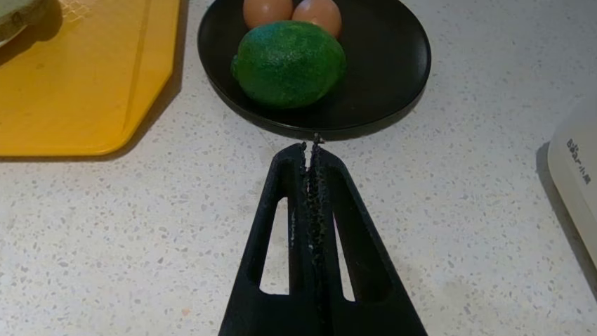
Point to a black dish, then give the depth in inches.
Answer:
(386, 50), 16 inches
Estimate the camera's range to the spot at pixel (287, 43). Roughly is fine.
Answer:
Somewhere near 12 inches.
